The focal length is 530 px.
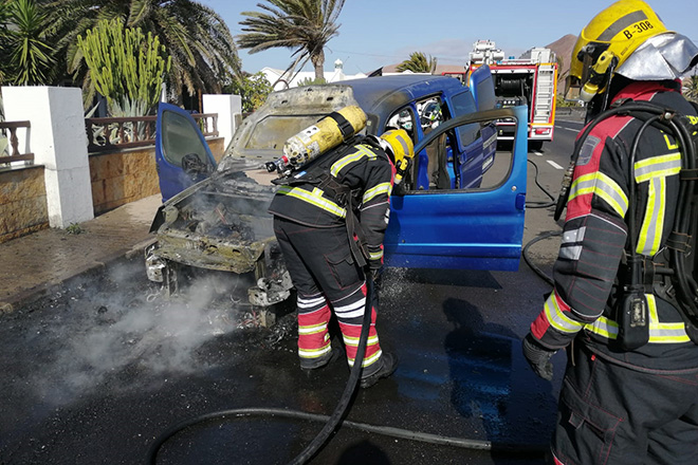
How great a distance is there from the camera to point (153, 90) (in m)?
9.41

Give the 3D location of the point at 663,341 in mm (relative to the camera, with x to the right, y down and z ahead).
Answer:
(1028, 358, 1723)

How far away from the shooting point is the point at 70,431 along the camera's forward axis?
307 cm

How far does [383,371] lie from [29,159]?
5.66 m

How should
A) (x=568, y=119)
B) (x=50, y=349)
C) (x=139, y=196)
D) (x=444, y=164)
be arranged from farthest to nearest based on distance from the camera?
(x=568, y=119) > (x=139, y=196) > (x=444, y=164) > (x=50, y=349)

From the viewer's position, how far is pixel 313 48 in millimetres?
20766

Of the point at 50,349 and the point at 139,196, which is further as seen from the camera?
the point at 139,196

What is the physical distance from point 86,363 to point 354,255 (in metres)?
2.18

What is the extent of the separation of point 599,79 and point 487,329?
2747 millimetres

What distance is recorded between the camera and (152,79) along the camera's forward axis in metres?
9.24

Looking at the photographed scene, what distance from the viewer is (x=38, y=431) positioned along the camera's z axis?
307 cm

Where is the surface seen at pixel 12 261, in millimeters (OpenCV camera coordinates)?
(-3650, 315, 5711)

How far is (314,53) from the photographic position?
68.5 feet

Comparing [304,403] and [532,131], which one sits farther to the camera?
[532,131]

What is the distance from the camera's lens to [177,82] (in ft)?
51.4

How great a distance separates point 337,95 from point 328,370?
2702 millimetres

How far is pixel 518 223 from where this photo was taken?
4277 millimetres

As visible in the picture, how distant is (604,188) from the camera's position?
1681 millimetres

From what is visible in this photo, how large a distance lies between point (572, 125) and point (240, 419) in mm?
29278

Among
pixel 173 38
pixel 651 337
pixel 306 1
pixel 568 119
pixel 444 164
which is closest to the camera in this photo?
pixel 651 337

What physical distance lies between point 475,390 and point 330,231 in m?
1.40

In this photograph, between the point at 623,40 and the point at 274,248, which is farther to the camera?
the point at 274,248

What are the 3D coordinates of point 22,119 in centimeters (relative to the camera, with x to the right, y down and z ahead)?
(-418, -144, 676)
